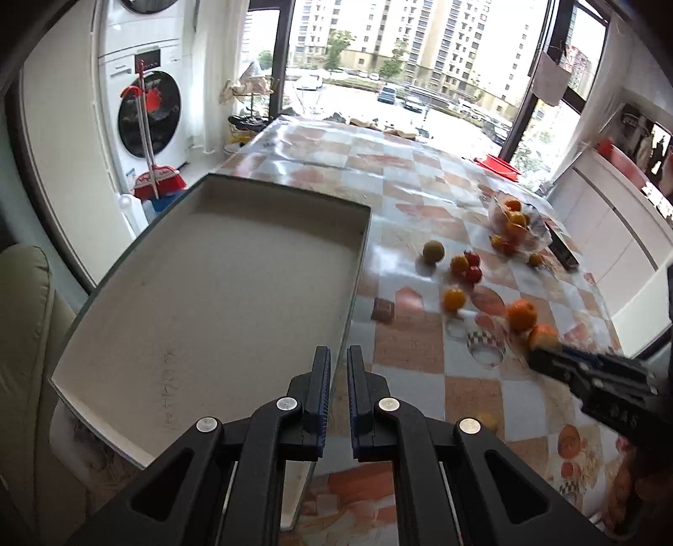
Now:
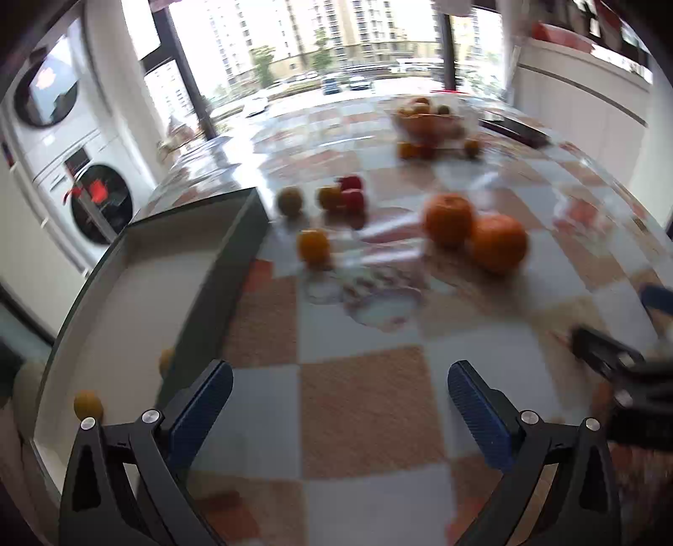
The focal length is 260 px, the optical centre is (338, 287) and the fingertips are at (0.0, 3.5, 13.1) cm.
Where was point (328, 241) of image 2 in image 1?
[463, 301]
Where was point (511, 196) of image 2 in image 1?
[547, 307]
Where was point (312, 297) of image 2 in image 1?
[450, 334]
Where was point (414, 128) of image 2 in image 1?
[510, 230]
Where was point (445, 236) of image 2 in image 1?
[518, 324]
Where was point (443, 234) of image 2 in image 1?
[517, 323]
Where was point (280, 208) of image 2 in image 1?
[423, 253]
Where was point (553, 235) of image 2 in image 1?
[562, 342]
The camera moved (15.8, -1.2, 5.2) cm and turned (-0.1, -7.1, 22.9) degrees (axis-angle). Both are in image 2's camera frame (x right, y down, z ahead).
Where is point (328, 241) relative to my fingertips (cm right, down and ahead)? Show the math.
Same point in image 1: (463, 301)
Lens distortion: too large to triangulate
Depth by eye ≈ 17.3 cm
Right of the camera = (x − centre x) × depth ÷ focal length = (328 − 338) × 17.3 ÷ 260 = -0.7 cm
Down from the camera = (y − centre y) × depth ÷ focal length = (241 − 287) × 17.3 ÷ 260 = -3.1 cm
From the fingertips = (right, down, depth) − fingertips = (-0.7, -3.1, 17.3) − (0.0, 3.5, 13.1) = (-0.7, -6.6, 4.2) cm
Between the fingers? no
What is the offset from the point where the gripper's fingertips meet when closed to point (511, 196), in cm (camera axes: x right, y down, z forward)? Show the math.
Same point in image 1: (547, 307)
Lens distortion: too large to triangulate
Depth by eye ≈ 18.8 cm
Right of the camera ≈ 15.7 cm
Down from the camera ≈ -8.3 cm
From the fingertips = (right, down, depth) − fingertips = (15.7, -8.3, 18.8) − (0.0, 3.5, 13.1) = (15.7, -11.8, 5.7) cm
Between the fingers? no
